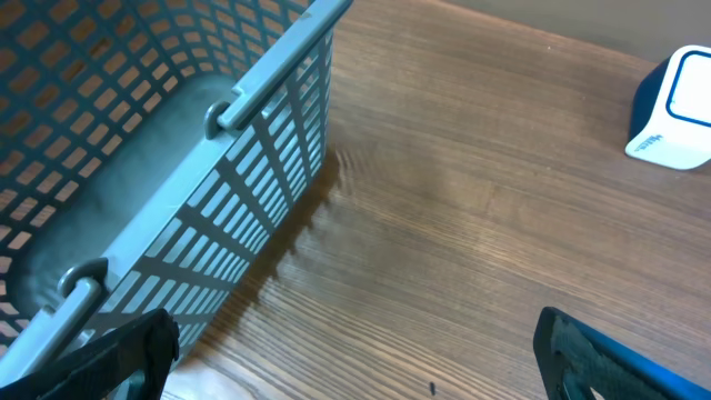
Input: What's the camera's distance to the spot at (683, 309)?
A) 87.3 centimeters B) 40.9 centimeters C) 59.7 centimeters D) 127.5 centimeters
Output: B) 40.9 centimeters
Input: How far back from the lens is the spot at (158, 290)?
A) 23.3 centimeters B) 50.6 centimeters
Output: A) 23.3 centimeters
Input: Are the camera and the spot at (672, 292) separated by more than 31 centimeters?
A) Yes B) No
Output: A) Yes
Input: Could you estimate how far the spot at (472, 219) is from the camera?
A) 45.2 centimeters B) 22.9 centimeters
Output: A) 45.2 centimeters
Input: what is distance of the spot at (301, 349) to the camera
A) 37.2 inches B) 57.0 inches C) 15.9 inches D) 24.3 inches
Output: C) 15.9 inches
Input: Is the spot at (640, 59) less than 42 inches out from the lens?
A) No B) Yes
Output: B) Yes
